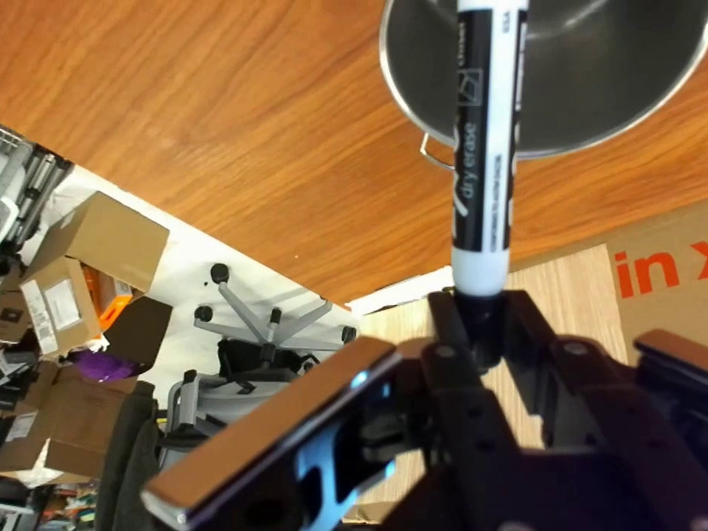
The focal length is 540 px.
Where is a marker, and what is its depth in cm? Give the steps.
Pixel: (471, 262)
Opposite edges: (456, 147), (515, 149)
Size in pixels = sqrt((515 - 456)**2 + (149 - 147)**2) = 59 px
Actual size ~ 1.5 cm
Distance = focal length * actual size / size in pixels = 540 * 1.5 / 59 = 13.7 cm
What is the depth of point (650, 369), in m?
0.12
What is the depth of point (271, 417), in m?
0.10
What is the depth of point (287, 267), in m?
0.43
